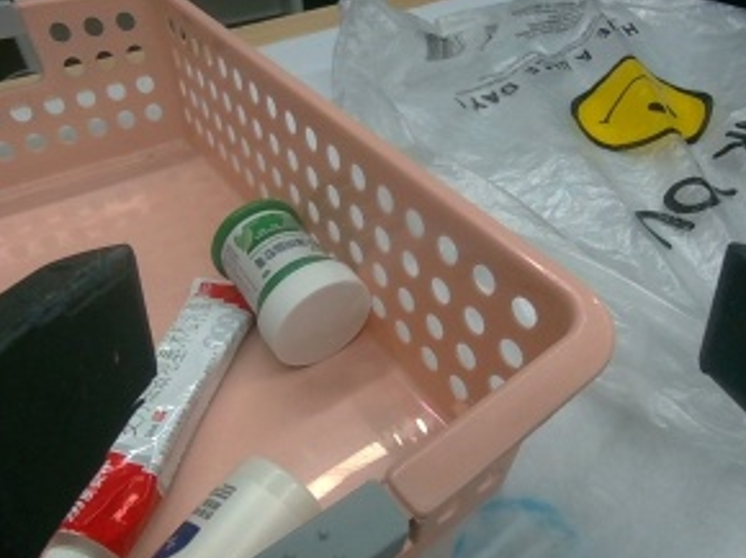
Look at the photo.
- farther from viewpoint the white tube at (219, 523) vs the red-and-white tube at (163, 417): The red-and-white tube
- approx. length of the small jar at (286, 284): 65 mm
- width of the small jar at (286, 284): 33 mm
